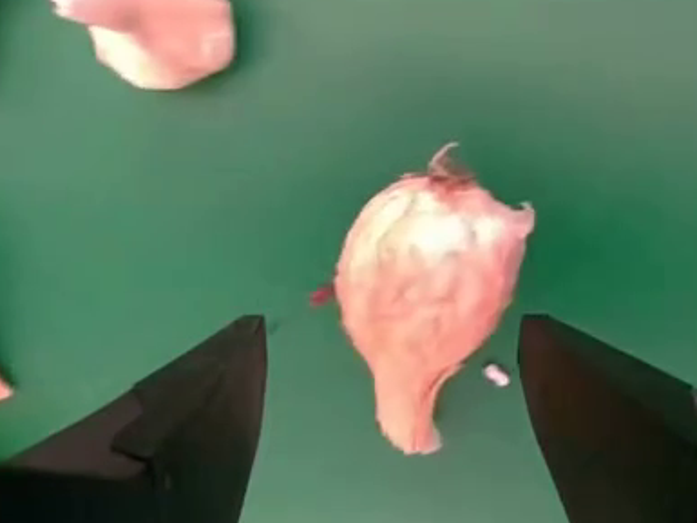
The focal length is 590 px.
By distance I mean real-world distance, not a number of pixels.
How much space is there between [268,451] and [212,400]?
97mm

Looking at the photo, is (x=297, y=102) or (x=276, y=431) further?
(x=276, y=431)

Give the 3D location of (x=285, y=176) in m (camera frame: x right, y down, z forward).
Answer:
(-0.015, -0.021, 0.142)

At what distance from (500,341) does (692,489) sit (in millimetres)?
77

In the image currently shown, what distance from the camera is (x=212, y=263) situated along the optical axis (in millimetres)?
151

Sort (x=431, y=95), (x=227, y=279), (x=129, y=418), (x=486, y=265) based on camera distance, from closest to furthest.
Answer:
(x=129, y=418) → (x=486, y=265) → (x=431, y=95) → (x=227, y=279)

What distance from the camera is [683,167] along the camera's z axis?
12.5cm

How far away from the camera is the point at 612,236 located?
13.1 centimetres

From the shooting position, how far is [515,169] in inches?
5.18

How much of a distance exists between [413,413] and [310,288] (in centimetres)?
4.0

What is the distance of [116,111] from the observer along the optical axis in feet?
0.48

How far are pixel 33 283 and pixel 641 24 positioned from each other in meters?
0.16

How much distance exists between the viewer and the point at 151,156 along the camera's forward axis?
0.483ft

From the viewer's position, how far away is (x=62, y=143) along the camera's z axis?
0.495 ft

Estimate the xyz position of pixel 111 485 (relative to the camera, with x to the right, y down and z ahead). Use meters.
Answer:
(-0.019, 0.018, 0.047)

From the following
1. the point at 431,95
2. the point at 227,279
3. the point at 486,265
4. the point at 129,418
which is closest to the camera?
the point at 129,418

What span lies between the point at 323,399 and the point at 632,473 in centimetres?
8.9

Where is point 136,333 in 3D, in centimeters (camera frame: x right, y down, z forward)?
(-5.8, 2.0, 16.0)

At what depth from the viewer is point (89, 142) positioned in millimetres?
149

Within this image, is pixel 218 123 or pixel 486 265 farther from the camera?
pixel 218 123

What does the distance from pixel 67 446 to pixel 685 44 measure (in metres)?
0.13

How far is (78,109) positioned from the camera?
148mm
